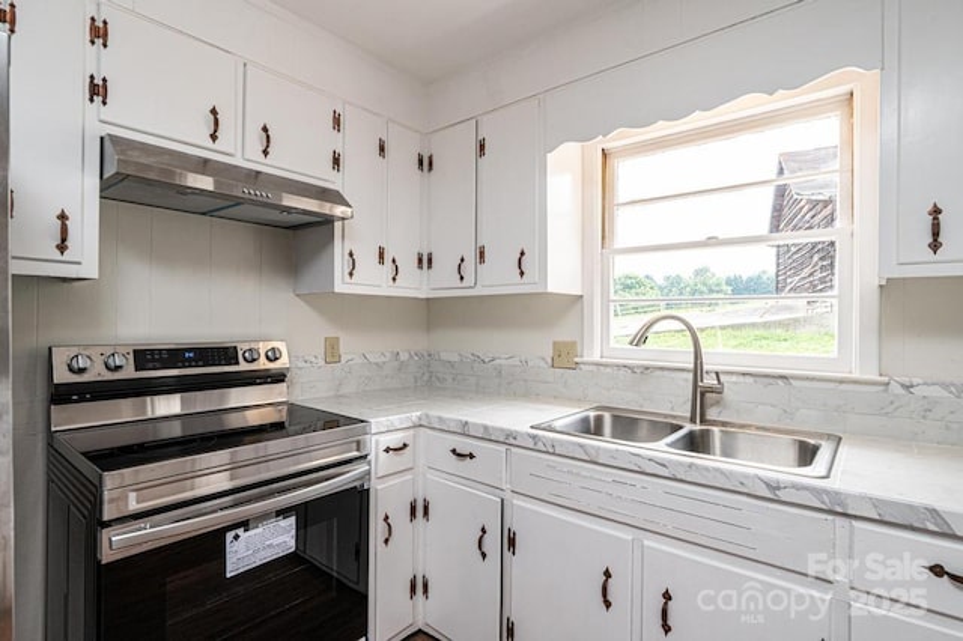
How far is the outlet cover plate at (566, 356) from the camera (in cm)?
226.2
